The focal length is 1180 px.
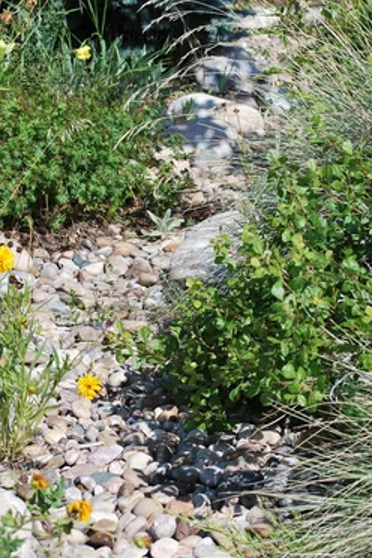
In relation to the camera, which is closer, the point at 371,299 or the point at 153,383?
the point at 371,299

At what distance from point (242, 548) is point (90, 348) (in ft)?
4.19

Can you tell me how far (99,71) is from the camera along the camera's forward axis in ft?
19.8

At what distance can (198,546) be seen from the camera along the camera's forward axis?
10.9ft

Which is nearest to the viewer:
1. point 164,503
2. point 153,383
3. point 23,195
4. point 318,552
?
point 318,552

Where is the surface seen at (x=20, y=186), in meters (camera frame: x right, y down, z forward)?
(-0.70, -0.39, 4.98)

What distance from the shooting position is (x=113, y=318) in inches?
183

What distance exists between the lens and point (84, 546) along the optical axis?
3.32 metres

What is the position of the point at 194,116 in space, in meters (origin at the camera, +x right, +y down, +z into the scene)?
(0.04, -0.83, 6.00)

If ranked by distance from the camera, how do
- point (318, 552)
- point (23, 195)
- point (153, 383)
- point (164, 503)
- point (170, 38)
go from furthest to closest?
point (170, 38), point (23, 195), point (153, 383), point (164, 503), point (318, 552)

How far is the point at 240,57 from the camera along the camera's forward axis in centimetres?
685

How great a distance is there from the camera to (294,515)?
317 centimetres

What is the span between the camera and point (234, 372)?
351 centimetres

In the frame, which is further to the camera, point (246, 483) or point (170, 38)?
point (170, 38)

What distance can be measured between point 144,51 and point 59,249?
147 cm

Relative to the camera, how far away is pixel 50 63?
578cm

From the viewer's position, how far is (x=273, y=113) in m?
5.15

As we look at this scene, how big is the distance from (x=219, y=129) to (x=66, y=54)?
0.87 m

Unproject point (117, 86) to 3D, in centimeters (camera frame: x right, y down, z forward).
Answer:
(-35, -99, 603)

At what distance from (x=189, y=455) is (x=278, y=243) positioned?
32.1 inches

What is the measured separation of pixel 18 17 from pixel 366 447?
3524 mm

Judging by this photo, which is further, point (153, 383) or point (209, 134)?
point (209, 134)

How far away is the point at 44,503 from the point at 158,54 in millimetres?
3759
